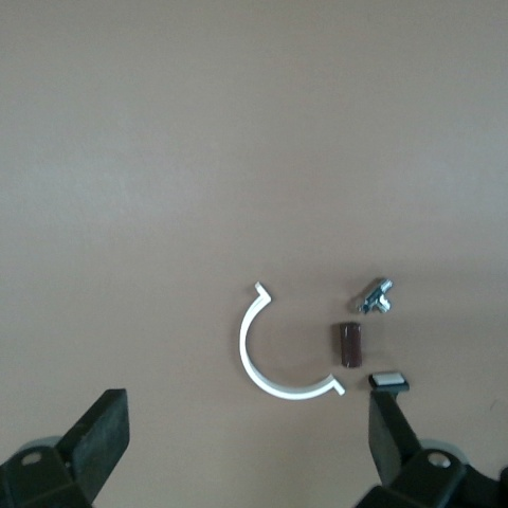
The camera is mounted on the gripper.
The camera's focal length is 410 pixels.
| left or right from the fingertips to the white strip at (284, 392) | right |
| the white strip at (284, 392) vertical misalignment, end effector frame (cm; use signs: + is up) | -16 |
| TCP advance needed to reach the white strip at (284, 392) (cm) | 41 |
